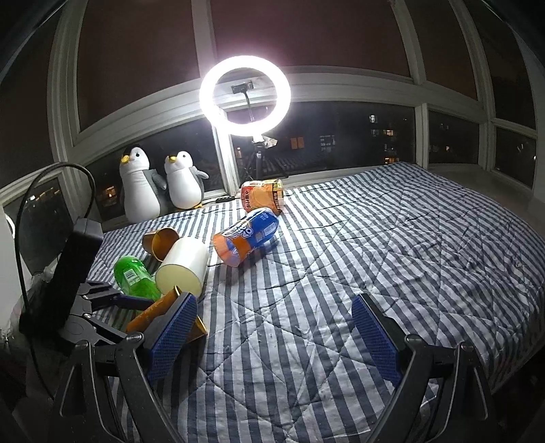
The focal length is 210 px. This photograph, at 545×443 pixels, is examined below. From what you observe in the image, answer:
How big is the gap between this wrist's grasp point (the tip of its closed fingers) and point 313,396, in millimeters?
131

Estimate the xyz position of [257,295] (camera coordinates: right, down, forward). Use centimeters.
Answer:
(-2.3, 8.7, 29.8)

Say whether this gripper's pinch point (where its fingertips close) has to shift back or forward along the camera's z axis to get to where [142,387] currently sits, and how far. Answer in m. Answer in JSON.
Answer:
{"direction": "back", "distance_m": 0.085}

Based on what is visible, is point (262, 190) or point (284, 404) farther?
point (262, 190)

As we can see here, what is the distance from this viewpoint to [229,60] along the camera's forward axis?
1.357 feet

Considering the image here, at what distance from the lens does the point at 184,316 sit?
0.10 metres

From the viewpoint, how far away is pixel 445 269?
25.6 centimetres

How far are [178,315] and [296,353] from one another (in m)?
0.16

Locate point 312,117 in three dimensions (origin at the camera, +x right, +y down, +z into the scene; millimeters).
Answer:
(149, -451, 701)

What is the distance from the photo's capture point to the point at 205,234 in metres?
0.50

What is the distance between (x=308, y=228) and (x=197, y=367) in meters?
0.34

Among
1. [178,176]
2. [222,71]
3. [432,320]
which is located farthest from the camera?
[178,176]

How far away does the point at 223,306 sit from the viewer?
0.29 metres

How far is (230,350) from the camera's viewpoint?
0.22m

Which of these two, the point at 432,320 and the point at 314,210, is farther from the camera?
the point at 314,210

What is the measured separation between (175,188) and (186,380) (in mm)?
627

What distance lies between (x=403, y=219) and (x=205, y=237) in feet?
1.52

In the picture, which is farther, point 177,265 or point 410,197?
point 410,197

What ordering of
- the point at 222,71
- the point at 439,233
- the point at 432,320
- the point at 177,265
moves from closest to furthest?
the point at 432,320
the point at 177,265
the point at 439,233
the point at 222,71

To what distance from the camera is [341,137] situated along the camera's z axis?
2.467 ft

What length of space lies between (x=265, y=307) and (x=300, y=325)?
0.06m

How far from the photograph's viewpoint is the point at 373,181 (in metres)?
0.62

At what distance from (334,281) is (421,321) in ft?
0.47

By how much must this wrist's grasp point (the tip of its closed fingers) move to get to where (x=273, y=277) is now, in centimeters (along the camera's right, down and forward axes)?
(-0.1, 2.9, 19.9)

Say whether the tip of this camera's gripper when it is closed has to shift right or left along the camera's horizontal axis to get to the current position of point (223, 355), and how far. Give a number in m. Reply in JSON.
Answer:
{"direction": "left", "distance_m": 0.060}

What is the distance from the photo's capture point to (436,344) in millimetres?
165

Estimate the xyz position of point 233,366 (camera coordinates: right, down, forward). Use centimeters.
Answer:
(-4.6, 14.7, 20.0)
